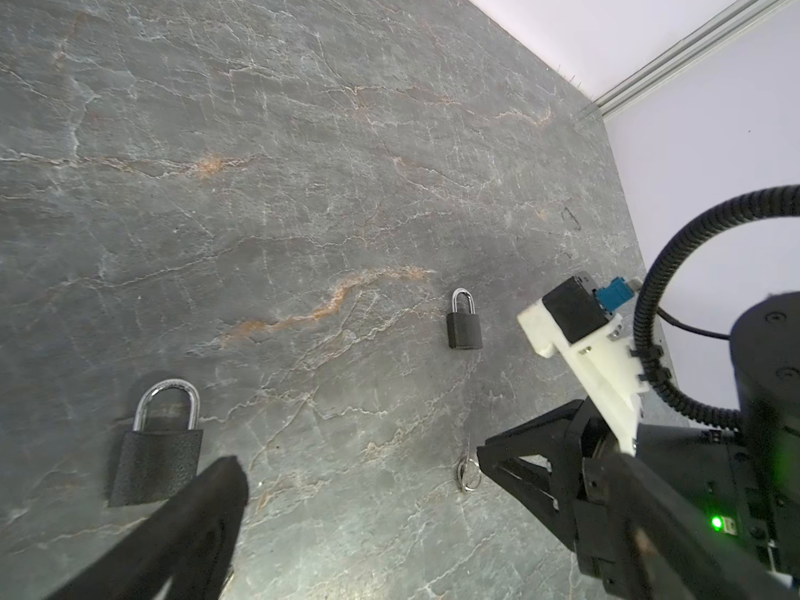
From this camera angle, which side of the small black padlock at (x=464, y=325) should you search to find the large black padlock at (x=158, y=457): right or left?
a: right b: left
b: left
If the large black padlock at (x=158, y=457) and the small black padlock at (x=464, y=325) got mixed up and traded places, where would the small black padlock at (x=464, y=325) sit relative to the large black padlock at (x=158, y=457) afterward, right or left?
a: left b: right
a: left
